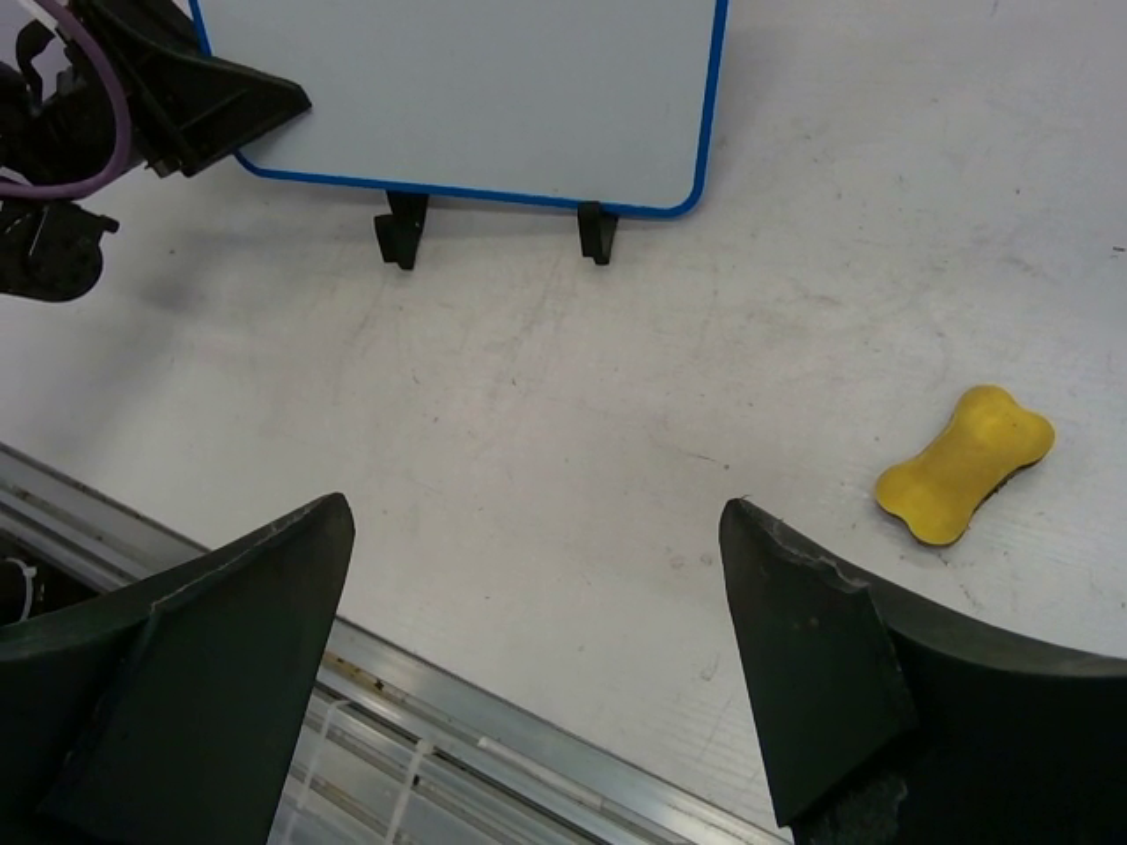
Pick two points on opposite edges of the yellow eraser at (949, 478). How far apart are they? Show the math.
True span: about 6.9 cm
Edges: (904, 522), (1021, 408)
Span in pixels = sqrt((1021 - 904)^2 + (522 - 408)^2) = 163 px
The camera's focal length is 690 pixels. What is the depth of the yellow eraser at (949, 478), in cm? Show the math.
Depth = focal length * true span / span in pixels = 690 * 6.9 / 163 = 29.2 cm
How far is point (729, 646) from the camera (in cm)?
33.4
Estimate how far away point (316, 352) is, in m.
0.494
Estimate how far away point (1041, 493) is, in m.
0.299
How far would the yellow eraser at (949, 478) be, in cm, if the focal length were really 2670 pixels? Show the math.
Depth = focal length * true span / span in pixels = 2670 * 6.9 / 163 = 113.0 cm
